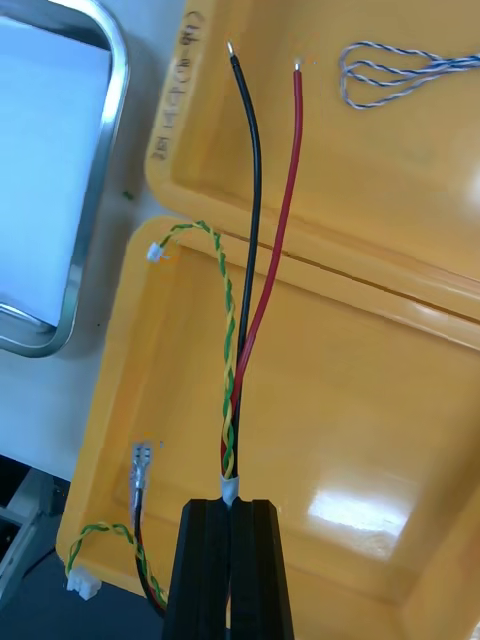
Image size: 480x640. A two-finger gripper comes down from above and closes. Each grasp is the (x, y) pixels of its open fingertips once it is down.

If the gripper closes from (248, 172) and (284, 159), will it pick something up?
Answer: No

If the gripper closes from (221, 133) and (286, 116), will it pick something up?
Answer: Yes

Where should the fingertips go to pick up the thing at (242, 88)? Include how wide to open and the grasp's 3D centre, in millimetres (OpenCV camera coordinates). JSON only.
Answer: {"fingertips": [[224, 147], [277, 85]], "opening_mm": 49, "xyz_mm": [12, -128, 248]}

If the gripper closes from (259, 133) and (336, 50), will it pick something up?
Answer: No

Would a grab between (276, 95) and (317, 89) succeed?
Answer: Yes

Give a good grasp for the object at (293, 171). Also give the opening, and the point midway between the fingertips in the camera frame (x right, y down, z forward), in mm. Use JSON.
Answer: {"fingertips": [[279, 135], [313, 134]], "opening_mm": 23, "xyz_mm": [44, -125, 265]}

